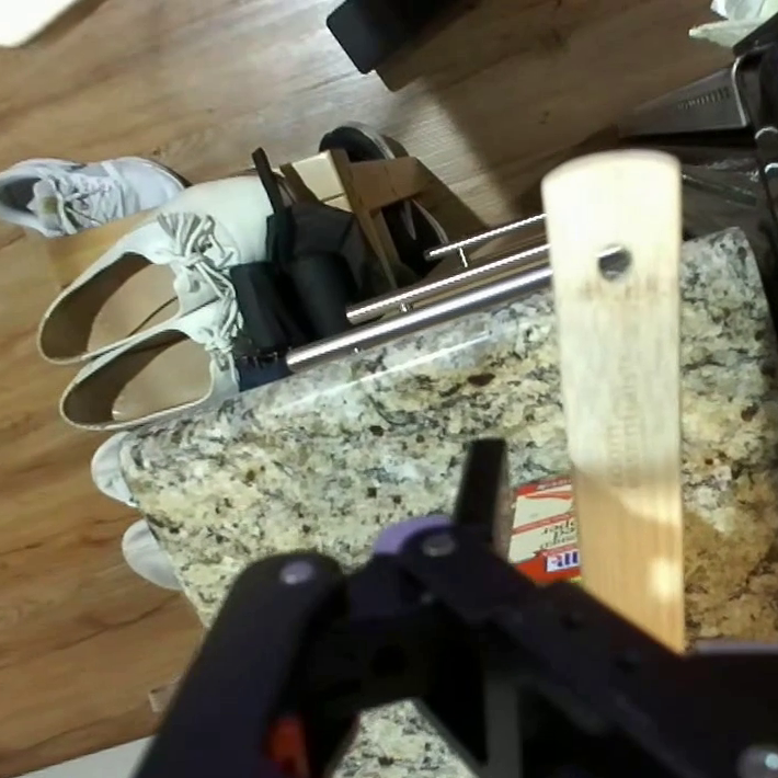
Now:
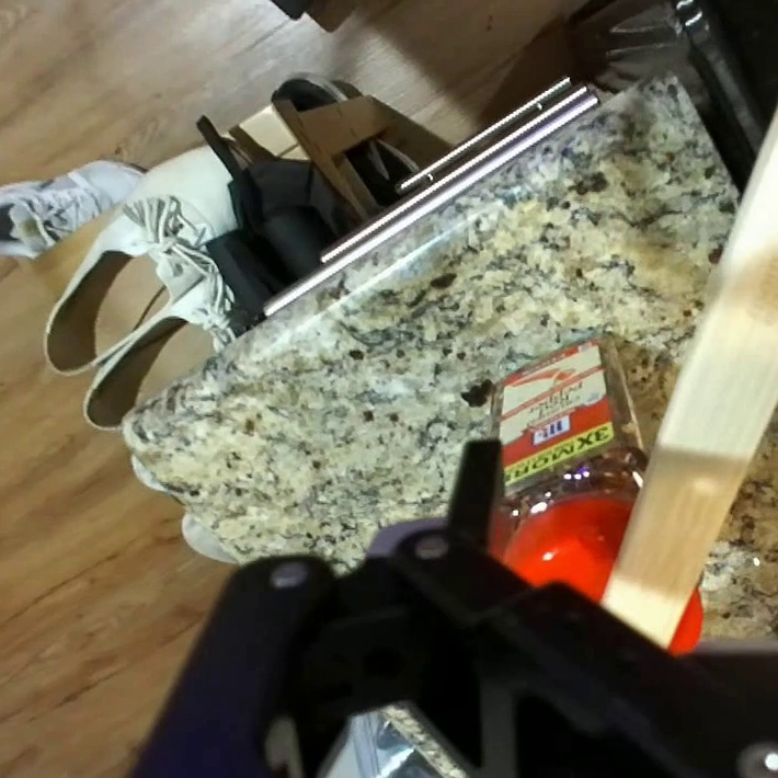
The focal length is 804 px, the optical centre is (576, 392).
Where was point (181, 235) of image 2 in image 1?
[207, 254]
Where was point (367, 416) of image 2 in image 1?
[370, 493]
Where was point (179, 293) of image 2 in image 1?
[189, 308]
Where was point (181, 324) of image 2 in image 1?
[181, 339]
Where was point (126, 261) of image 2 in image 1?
[144, 265]
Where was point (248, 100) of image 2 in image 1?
[297, 135]
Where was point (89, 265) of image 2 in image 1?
[106, 262]
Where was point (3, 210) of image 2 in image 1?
[28, 182]
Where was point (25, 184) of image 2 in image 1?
[57, 162]
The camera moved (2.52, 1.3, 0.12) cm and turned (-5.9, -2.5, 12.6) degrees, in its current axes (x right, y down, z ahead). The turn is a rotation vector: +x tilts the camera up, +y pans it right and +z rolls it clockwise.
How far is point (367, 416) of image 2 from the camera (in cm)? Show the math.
Match in image 1: (370, 493)
Lens distortion: small
Corrected for the turn = (370, 493) rotated by (5.9, 2.5, -12.6) degrees = (426, 448)
Disparity in x = 426 - 367 = 59 px
Pixels from centre = 426 - 576 = -150 px
Depth = (focal length · move right - pixels from centre · move ahead) / disparity = (804 · 2.52 - (-150) · 0.12) / 59 = (2026.08 - (-18)) / 59 = 2044.08 / 59 = 34.6 cm
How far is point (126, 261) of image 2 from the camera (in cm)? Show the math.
Match in image 1: (144, 265)
Lens distortion: small
Corrected for the turn = (144, 265) rotated by (5.9, 2.5, -12.6) degrees = (156, 277)
Disparity in x = 156 - 126 = 30 px
Pixels from centre = 156 - 576 = -420 px
Depth = (focal length · move right - pixels from centre · move ahead) / disparity = (804 · 2.52 - (-420) · 0.12) / 30 = (2026.08 - (-50.4)) / 30 = 2076.48 / 30 = 69.2 cm
